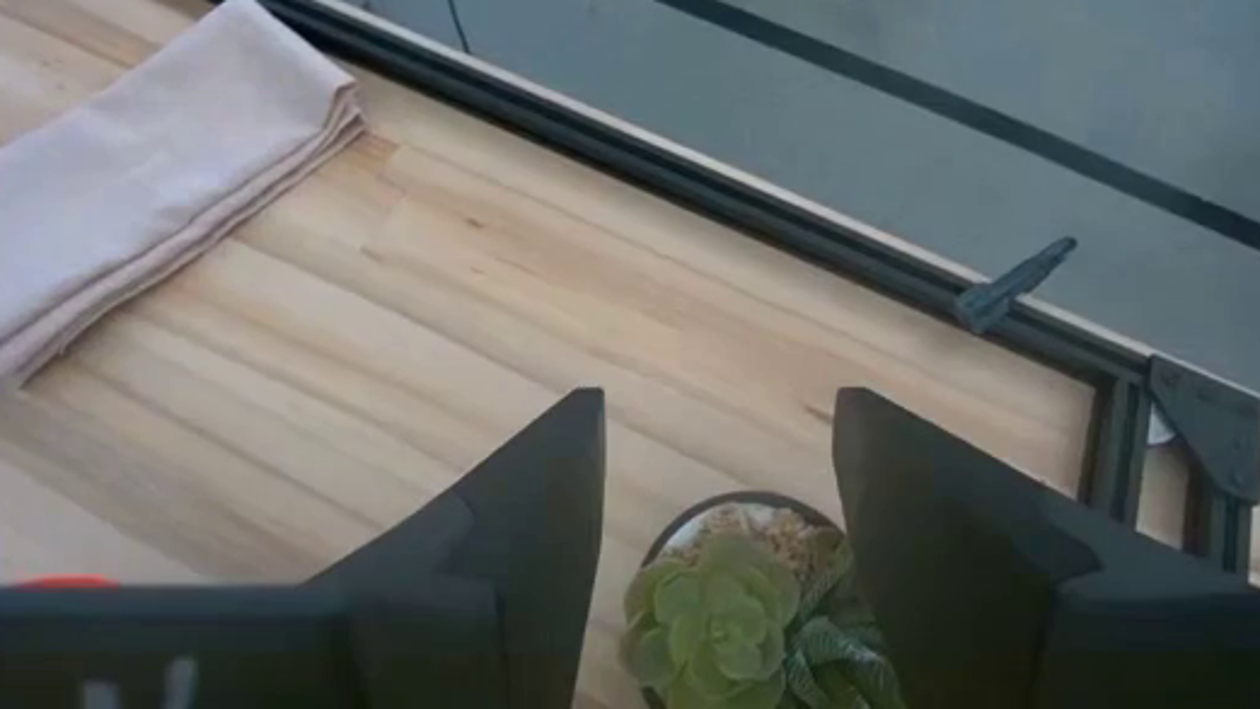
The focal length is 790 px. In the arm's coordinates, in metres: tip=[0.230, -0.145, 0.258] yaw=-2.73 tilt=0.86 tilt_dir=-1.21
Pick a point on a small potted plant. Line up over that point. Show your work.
Small potted plant: at (750, 627)
Spot straight below the gripper: (649, 590)
Error right in the image ≈ 0.037 m
Error up in the image ≈ -0.014 m
Image right, in the arm's axes = (cos(yaw), sin(yaw)) = (cos(-2.73), sin(-2.73)) = (-0.916, -0.400)
Image up, in the arm's axes = (-sin(yaw), cos(yaw)) = (0.400, -0.916)
Move = error right * image right + error up * image up = 0.037 * (-0.916, -0.400) + (-0.014) * (0.400, -0.916) = (-0.039, -0.002) m
New position = tip + move = (0.230, -0.145) + (-0.039, -0.002) = (0.191, -0.147) m
Distance to move = sqrt((-0.039)^2 + (-0.002)^2) = 0.039 m
Lined up already (within 0.02 m)? 0.039 >= 0.02, so no
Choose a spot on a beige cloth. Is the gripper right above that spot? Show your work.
Beige cloth: at (78, 214)
Spot straight below the gripper: (649, 590)
Error right in the image ≈ -0.293 m
Error up in the image ≈ 0.180 m
Image right, in the arm's axes = (cos(yaw), sin(yaw)) = (cos(-2.73), sin(-2.73)) = (-0.916, -0.400)
Image up, in the arm's axes = (-sin(yaw), cos(yaw)) = (0.400, -0.916)
Move = error right * image right + error up * image up = -0.293 * (-0.916, -0.400) + 0.180 * (0.400, -0.916) = (0.340, -0.048) m
New position = tip + move = (0.230, -0.145) + (0.340, -0.048) = (0.570, -0.193) m
Distance to move = sqrt(0.340^2 + (-0.048)^2) = 0.343 m
Lined up (within 0.02 m)? 0.343 >= 0.02, so no
